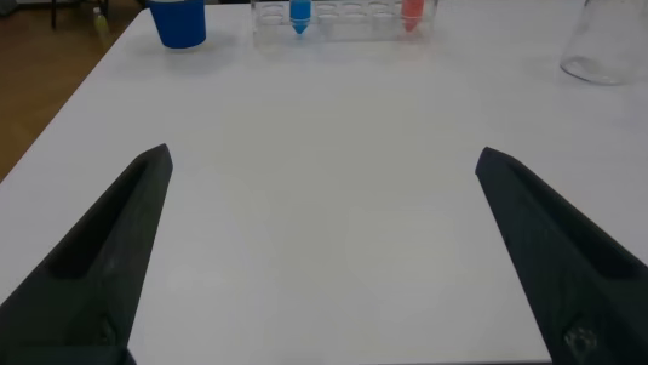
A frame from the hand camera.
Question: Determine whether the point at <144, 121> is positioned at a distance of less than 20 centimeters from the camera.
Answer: nope

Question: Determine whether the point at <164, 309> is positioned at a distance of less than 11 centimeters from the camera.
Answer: nope

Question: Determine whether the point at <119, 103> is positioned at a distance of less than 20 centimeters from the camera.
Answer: nope

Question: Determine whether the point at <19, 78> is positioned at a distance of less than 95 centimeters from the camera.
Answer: nope

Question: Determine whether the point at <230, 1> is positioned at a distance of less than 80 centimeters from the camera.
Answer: nope

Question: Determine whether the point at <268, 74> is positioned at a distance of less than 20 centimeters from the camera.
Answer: nope

